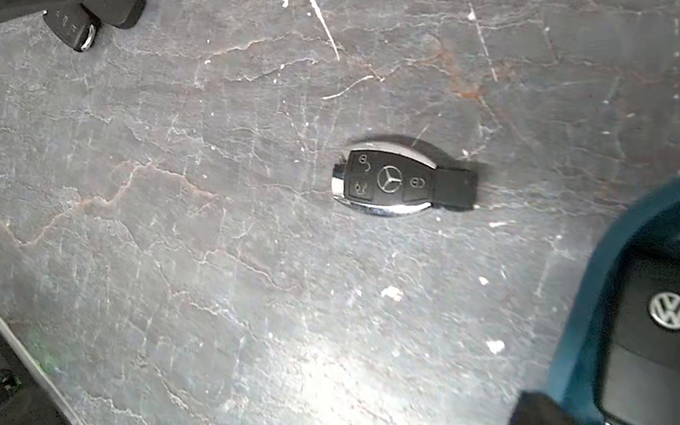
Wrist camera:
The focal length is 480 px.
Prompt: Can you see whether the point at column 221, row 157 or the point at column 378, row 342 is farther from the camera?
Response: The point at column 221, row 157.

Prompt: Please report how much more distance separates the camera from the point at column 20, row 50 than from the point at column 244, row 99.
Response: Roughly 0.109 m.

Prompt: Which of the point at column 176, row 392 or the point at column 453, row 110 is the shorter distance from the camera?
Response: The point at column 453, row 110.

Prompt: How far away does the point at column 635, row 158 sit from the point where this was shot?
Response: Roughly 0.222 m.

